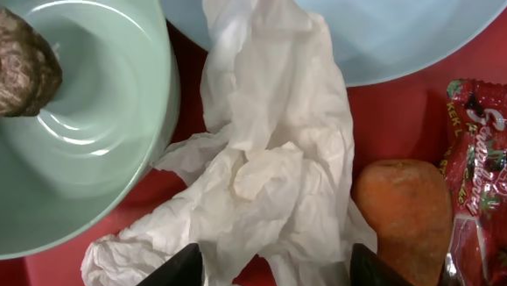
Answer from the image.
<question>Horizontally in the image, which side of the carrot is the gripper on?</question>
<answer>left</answer>
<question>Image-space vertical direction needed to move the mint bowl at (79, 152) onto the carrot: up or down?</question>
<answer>down</answer>
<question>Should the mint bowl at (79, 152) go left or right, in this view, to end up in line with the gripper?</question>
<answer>right</answer>
